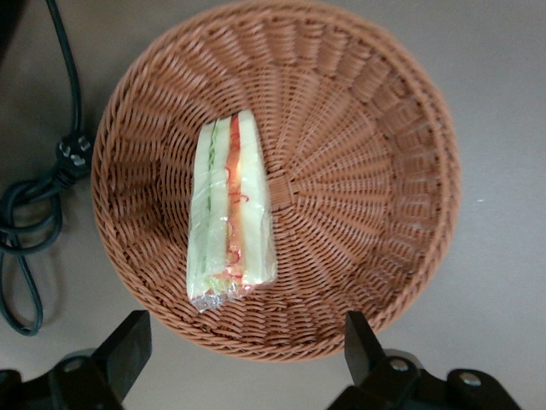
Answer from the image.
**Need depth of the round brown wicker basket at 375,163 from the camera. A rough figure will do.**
~297 mm.

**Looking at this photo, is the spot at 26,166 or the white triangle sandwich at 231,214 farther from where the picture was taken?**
The spot at 26,166.

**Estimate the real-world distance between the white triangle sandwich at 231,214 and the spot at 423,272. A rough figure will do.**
~166 mm.

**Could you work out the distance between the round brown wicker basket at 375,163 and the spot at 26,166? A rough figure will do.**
~330 mm.

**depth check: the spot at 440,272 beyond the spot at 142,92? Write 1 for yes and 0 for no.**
1

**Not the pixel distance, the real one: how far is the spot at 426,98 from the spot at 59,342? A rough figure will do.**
~429 mm.

